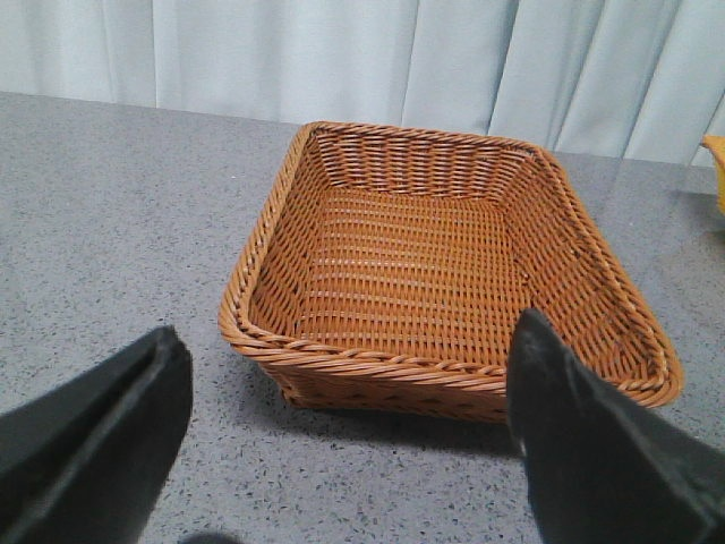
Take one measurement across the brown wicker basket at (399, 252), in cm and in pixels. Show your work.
Real size ≈ 24.2 cm
Opposite edges: (239, 258), (634, 288)
Size in pixels = √((634 − 239)² + (288 − 258)²) = 396 px
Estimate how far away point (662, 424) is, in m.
0.08
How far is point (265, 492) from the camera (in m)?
0.28
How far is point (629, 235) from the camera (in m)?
0.55
